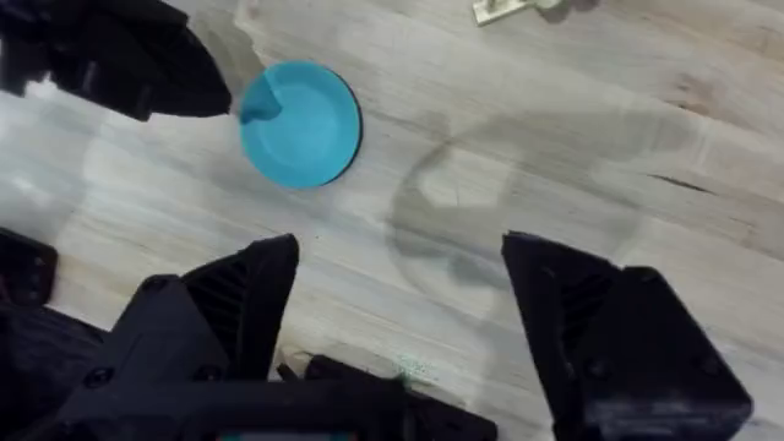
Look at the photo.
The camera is 41 cm above the tabletop.
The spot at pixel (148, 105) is 14 cm above the tabletop.
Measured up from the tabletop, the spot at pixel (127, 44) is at 15 cm.
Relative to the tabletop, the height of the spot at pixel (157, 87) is 14 cm.
